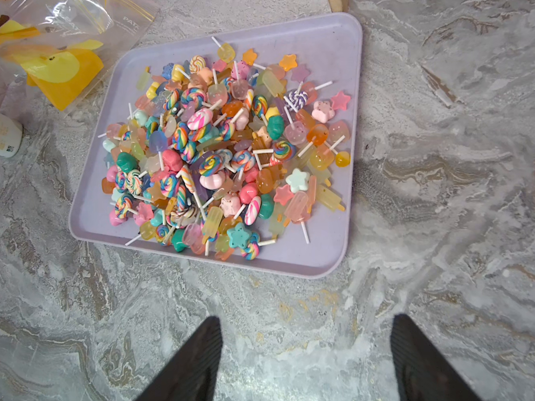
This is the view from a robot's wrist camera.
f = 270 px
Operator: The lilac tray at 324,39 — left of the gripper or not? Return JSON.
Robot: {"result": false}
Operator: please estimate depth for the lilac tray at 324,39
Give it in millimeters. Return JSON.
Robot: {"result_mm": 315}
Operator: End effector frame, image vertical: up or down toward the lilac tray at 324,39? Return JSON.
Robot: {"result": "up"}
